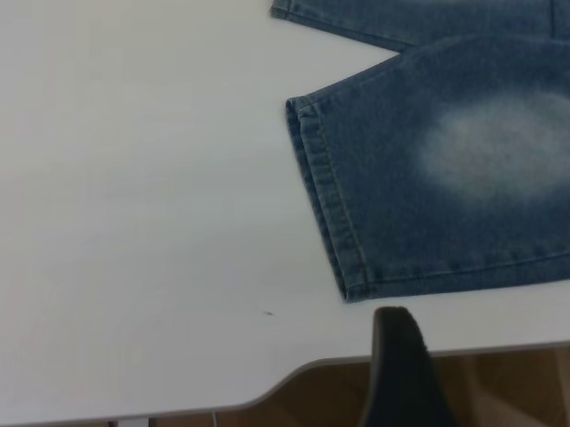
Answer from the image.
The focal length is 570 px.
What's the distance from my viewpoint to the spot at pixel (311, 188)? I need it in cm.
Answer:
about 44.1 cm
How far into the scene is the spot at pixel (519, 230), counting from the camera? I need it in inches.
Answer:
about 16.5 in
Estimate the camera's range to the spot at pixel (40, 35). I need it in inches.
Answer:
about 20.6 in
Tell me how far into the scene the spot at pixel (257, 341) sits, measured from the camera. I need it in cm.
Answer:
about 40.4 cm
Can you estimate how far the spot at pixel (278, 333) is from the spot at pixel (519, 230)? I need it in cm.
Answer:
about 19.1 cm
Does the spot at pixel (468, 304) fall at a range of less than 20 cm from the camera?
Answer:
no
